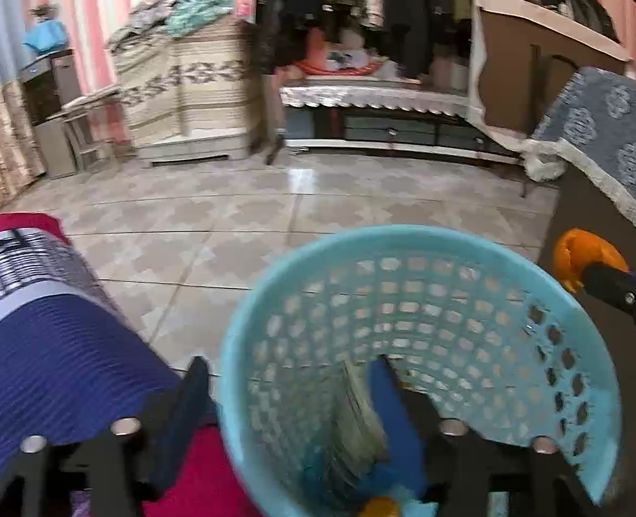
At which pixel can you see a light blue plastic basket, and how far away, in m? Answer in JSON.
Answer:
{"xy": [531, 369], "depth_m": 0.226}

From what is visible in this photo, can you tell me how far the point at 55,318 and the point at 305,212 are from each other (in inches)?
46.05

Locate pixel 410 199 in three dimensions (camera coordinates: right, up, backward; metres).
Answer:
(0.407, 0.261, -1.406)

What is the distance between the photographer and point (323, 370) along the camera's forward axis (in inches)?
11.70

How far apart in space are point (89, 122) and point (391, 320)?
2.66m

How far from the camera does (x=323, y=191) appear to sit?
1.46 metres

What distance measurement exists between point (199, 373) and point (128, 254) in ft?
4.03

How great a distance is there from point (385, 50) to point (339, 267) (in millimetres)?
1644

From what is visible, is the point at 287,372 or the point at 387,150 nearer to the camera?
the point at 287,372

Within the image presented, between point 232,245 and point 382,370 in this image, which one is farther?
point 232,245

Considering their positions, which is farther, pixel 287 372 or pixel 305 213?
pixel 305 213

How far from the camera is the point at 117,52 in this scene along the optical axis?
54.50 inches

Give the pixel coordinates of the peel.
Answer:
(579, 256)

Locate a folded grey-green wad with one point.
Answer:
[359,423]

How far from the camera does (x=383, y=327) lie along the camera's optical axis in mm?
309

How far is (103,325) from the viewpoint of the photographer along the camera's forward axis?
8.00 inches

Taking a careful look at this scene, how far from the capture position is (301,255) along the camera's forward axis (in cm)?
23.2

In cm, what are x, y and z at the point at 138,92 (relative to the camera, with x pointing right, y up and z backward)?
(-101.0, 98.6, -155.0)

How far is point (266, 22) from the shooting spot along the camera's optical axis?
1285mm

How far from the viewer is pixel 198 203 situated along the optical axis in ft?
4.66
